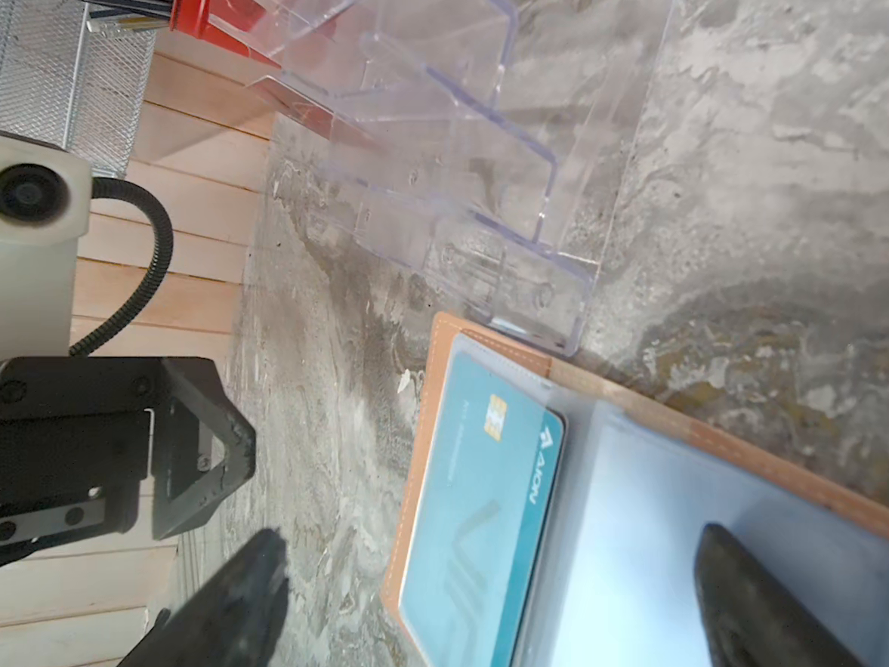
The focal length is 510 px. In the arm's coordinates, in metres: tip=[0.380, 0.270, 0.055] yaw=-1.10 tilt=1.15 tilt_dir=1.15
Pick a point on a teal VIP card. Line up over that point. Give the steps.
Teal VIP card: pixel (495, 436)
Going straight down, the gripper lands at: (631, 540)
Gap right in the picture ≈ -0.046 m
Gap up in the picture ≈ 0.022 m
Picture right, in the arm's axes = (cos(yaw), sin(yaw)) = (cos(-1.10), sin(-1.10)) = (0.454, -0.891)
Picture up, in the arm's axes = (-sin(yaw), cos(yaw)) = (0.891, 0.454)
Move = gap right × picture right + gap up × picture up = -0.046 × (0.454, -0.891) + 0.022 × (0.891, 0.454) = (-0.001, 0.051) m
Goal = tip + move = (0.380, 0.270) + (-0.001, 0.051) = (0.379, 0.321) m
Distance to move = √((-0.001)² + 0.051²) = 0.051 m
Lined up to begin with (within 0.02 m)? 0.051 ≥ 0.02, so no
